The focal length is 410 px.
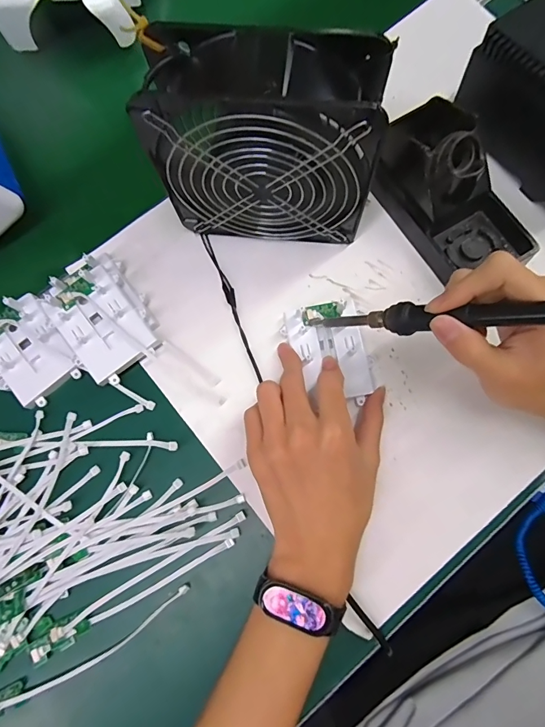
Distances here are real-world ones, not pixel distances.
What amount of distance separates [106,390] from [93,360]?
27mm

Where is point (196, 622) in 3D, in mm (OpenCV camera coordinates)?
(-56, 191, 303)

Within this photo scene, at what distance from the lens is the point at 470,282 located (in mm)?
239

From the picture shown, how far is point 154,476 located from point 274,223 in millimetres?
223

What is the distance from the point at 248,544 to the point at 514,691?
27.0 centimetres

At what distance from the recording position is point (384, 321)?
0.922ft

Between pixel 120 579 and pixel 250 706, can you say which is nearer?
pixel 250 706

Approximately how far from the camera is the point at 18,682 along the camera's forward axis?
0.295 meters

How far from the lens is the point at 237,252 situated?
14.47 inches

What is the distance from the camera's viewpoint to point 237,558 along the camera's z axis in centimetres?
31.5

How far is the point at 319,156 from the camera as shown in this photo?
0.834 feet

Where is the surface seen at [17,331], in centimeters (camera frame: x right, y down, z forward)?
(-21.7, -2.7, 34.8)

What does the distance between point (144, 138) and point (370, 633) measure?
367 mm

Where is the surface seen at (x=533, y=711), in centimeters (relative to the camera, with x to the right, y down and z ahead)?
(21.6, 28.8, 33.8)

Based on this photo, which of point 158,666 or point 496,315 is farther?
point 158,666

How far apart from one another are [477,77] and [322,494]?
35.5cm

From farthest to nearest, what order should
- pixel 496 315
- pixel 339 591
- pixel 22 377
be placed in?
pixel 22 377
pixel 339 591
pixel 496 315

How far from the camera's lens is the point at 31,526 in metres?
0.307

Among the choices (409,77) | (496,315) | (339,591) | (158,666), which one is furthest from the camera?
(409,77)

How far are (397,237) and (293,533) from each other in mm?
261

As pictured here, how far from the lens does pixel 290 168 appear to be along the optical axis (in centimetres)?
26.8

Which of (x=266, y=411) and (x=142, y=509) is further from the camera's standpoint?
(x=142, y=509)

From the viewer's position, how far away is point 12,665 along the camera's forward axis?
0.975 ft
